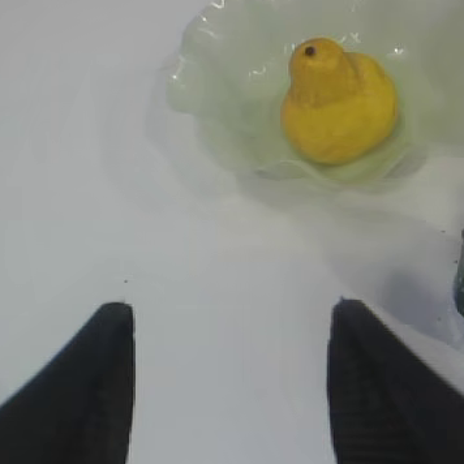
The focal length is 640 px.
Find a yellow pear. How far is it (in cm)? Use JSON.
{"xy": [340, 102], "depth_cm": 38.6}
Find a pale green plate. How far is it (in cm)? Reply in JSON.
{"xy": [398, 9], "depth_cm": 47.1}
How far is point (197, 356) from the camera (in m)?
0.363
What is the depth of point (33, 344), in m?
0.386
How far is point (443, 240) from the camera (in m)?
0.383
